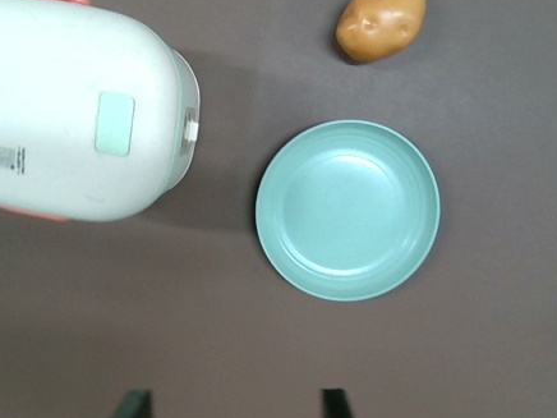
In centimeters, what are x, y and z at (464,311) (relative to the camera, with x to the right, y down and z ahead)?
(21.8, 12.1, 57.6)

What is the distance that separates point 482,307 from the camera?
1.886ft

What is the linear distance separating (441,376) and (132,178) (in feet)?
1.445

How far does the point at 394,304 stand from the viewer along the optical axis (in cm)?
57.6

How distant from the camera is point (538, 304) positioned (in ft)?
1.882

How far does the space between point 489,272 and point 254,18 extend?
38.7 centimetres

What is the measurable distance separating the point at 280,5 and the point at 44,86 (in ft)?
0.883

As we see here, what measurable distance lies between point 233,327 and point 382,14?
1.233 feet

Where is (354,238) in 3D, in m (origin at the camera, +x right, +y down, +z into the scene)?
(0.085, 0.033, 0.555)

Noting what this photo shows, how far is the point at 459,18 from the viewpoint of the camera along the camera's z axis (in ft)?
1.714

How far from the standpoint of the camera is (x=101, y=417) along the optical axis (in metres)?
0.606

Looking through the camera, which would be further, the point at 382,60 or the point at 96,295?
the point at 96,295

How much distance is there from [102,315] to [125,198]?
262mm

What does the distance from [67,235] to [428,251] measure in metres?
0.418

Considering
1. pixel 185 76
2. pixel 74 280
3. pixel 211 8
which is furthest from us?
pixel 74 280

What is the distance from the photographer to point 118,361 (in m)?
0.593

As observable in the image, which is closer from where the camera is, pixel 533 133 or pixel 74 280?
pixel 533 133

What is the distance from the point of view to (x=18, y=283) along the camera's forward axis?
0.577m

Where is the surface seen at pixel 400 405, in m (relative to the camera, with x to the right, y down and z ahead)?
(0.150, 0.243, 0.598)

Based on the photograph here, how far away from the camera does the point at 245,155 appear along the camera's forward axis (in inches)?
21.60

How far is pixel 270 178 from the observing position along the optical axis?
53.3 cm

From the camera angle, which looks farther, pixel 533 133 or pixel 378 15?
pixel 533 133

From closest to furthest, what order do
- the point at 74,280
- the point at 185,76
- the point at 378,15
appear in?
the point at 185,76 < the point at 378,15 < the point at 74,280
